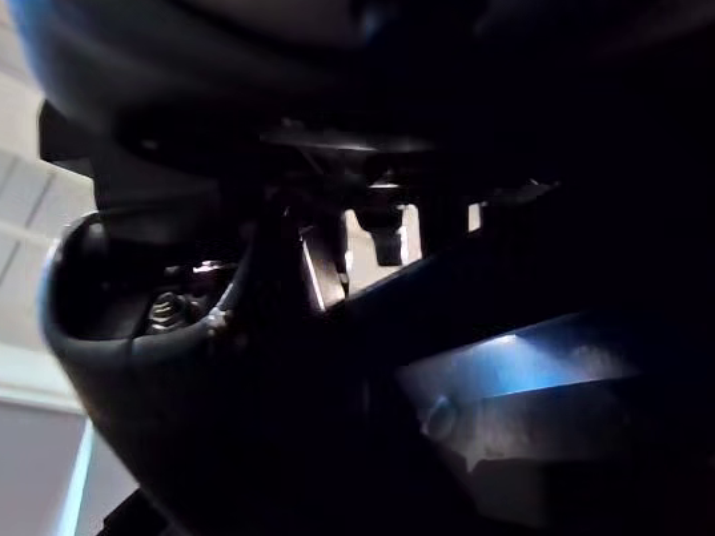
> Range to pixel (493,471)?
7.5 cm
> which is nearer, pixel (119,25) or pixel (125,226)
pixel (119,25)
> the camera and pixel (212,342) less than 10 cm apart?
yes
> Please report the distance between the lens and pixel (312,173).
7.7 cm
